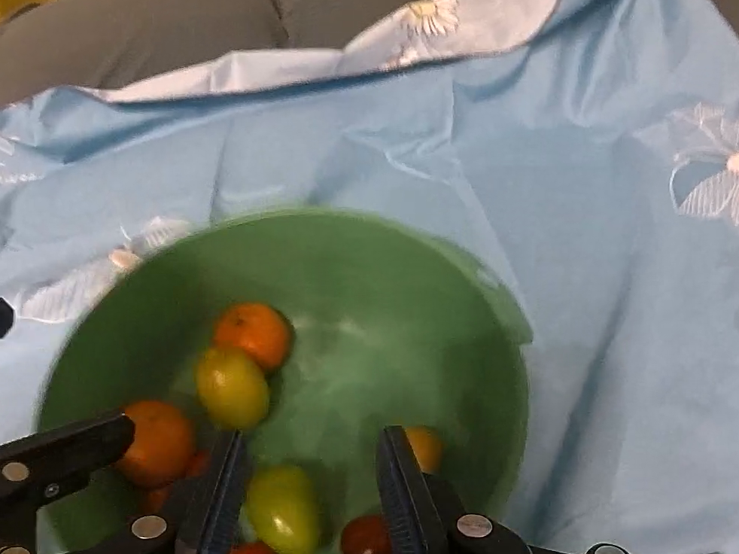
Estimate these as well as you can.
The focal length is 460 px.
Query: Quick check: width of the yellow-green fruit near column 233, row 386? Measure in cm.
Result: Looks like 4.7 centimetres.
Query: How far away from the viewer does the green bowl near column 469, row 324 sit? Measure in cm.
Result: It's roughly 19.6 centimetres from the lens.
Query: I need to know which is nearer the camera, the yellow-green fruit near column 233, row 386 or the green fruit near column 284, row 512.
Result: It's the green fruit.
